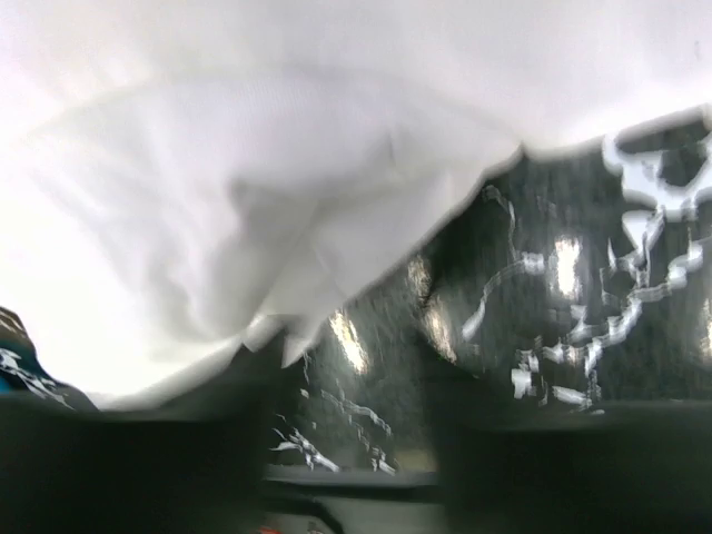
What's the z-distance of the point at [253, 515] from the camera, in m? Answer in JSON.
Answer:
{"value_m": 0.076}
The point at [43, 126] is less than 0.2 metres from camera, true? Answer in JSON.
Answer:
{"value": true}
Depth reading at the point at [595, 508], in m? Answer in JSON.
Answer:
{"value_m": 0.032}
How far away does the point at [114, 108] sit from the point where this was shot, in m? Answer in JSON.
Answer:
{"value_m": 0.111}
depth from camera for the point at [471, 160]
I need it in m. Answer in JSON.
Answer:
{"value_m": 0.103}
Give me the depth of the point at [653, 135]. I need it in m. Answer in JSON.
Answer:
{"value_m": 0.095}
